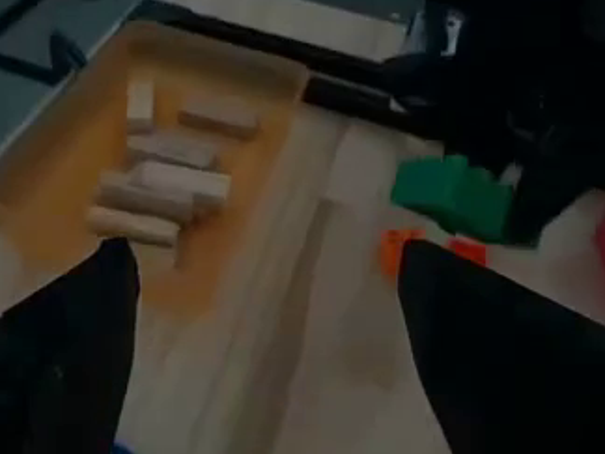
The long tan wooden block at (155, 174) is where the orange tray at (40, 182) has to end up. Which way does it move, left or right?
right
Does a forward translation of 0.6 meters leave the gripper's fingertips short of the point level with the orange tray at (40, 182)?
no
